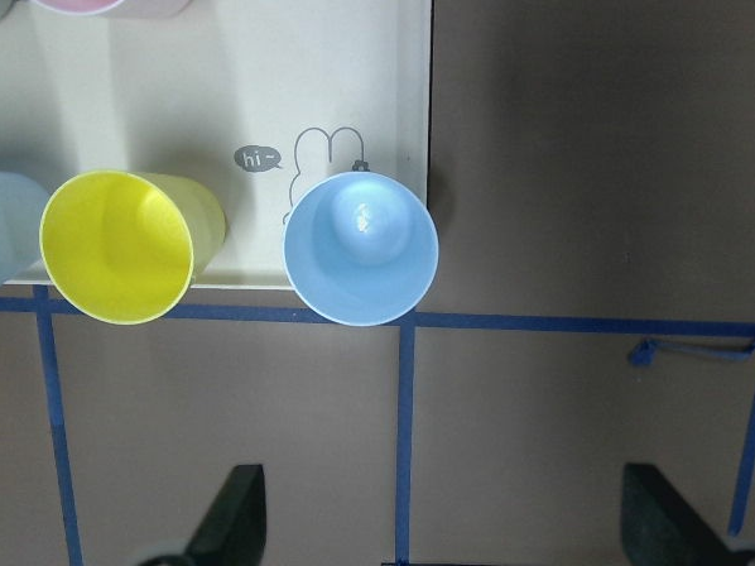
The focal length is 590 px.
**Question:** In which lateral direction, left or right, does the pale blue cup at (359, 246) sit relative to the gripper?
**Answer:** left

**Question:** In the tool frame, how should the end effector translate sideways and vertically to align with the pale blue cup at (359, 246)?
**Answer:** left 4.2 centimetres, then up 4.5 centimetres

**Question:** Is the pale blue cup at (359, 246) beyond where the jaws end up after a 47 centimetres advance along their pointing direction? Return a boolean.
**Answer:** false

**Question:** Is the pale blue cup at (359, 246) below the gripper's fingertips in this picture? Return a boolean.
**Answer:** false

